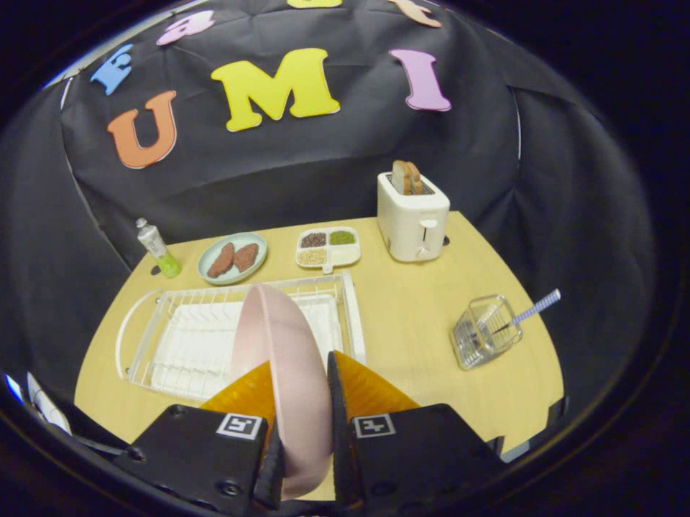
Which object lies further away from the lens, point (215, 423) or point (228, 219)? Of point (215, 423) and point (228, 219), the more distant from the viewpoint is point (228, 219).
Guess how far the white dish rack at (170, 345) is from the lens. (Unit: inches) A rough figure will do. As far as I can tell, the white dish rack at (170, 345) is 14in from the camera.
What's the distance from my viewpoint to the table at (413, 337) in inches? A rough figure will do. The table at (413, 337) lies at roughly 15in from the camera.
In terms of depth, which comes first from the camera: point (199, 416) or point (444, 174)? Looking at point (199, 416) and point (444, 174), the camera sits closer to point (199, 416).
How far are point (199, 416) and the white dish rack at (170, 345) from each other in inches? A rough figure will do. As the crow flies, point (199, 416) to the white dish rack at (170, 345) is 18in.
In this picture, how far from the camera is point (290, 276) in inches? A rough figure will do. From where the picture was taken, point (290, 276) is about 21in away.
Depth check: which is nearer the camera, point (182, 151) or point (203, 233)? In the depth comparison of point (182, 151) and point (203, 233), the closer one is point (182, 151).
